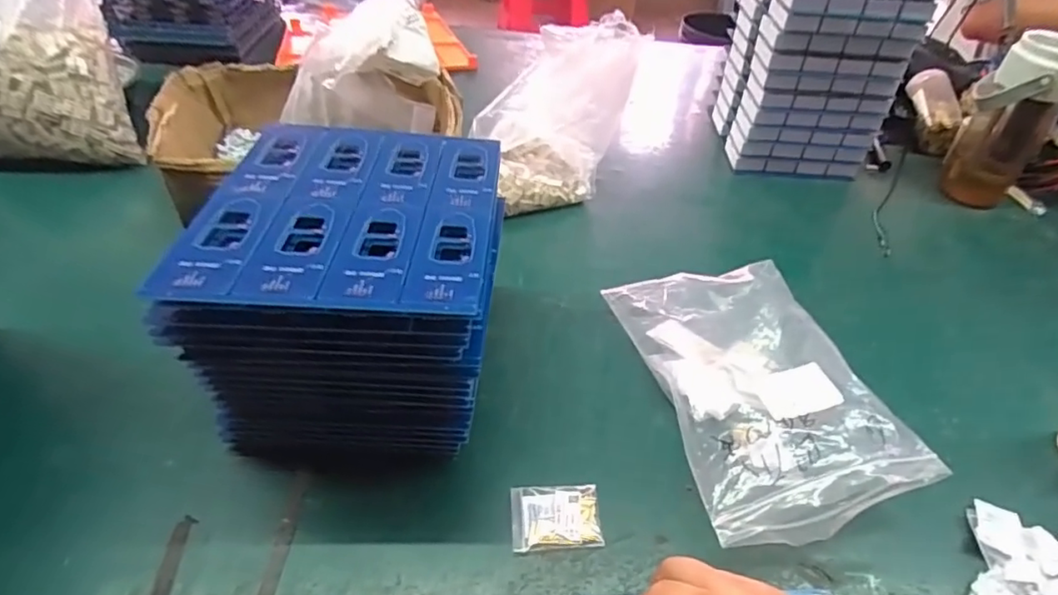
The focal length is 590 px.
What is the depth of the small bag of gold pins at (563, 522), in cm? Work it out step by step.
Endpoints: (511, 520), (599, 520)
True size ≈ 6.0 cm
Size in the image = 599 − 511 = 88 px
Distance from the camera = focal length × true size ÷ size in the image = 590 × 6.0 ÷ 88 = 40.2 cm
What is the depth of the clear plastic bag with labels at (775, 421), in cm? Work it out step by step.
Endpoints: (691, 273), (819, 540)
True size ≈ 22.9 cm
Size in the image = √((819 − 691)² + (540 − 273)²) = 296 px
Distance from the camera = focal length × true size ÷ size in the image = 590 × 22.9 ÷ 296 = 45.6 cm
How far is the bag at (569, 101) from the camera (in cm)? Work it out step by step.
Endpoints: (608, 14), (531, 212)
True size ≈ 22.9 cm
Size in the image = √((608 − 531)² + (212 − 14)²) = 212 px
Distance from the camera = focal length × true size ÷ size in the image = 590 × 22.9 ÷ 212 = 63.7 cm
